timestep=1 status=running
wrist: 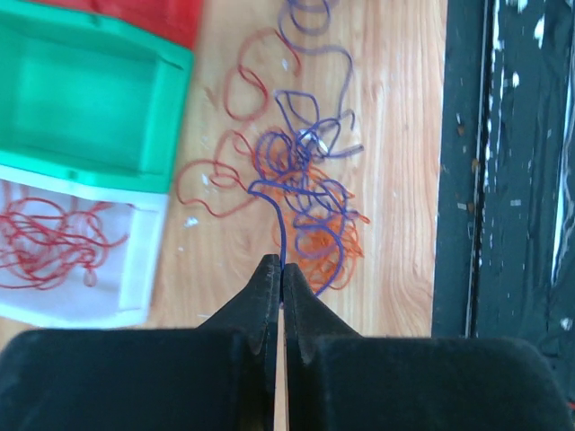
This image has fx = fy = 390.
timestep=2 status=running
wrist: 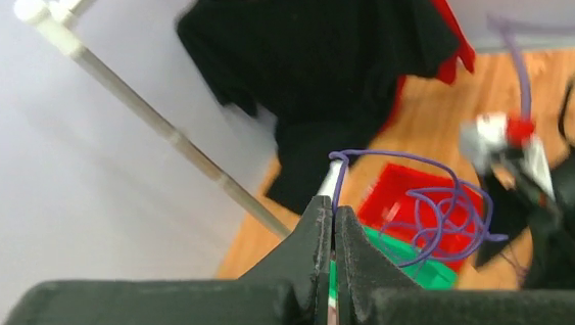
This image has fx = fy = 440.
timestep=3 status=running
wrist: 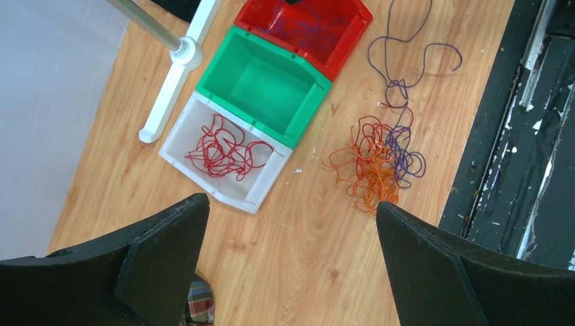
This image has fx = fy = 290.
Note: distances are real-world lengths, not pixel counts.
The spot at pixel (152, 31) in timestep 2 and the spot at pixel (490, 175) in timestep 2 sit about 0.62 m from each other.
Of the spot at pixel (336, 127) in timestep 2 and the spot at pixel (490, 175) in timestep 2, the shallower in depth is the spot at pixel (490, 175) in timestep 2.
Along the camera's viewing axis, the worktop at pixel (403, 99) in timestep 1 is 0.34 m out.
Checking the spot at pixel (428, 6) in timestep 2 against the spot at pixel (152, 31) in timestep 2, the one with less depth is the spot at pixel (428, 6) in timestep 2.
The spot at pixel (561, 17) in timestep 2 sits 0.80 m from the camera.
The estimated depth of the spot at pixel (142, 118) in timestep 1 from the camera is 0.35 m.
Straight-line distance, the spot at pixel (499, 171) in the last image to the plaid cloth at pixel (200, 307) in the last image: 0.50 m.
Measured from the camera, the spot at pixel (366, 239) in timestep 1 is 0.35 m away.
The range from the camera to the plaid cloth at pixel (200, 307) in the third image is 0.48 m.
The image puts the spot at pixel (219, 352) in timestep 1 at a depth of 0.03 m.
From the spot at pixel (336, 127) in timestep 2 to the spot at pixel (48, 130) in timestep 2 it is 0.50 m.
